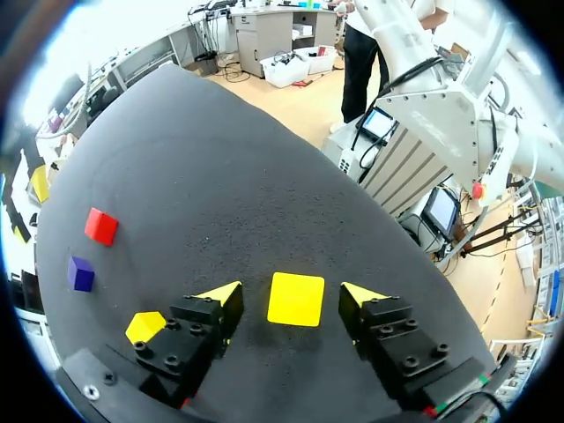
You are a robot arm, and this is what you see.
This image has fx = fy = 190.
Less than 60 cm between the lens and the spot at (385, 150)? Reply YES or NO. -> YES.
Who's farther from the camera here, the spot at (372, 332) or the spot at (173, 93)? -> The spot at (173, 93).
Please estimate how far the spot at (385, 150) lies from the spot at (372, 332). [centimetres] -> 46.2 cm.
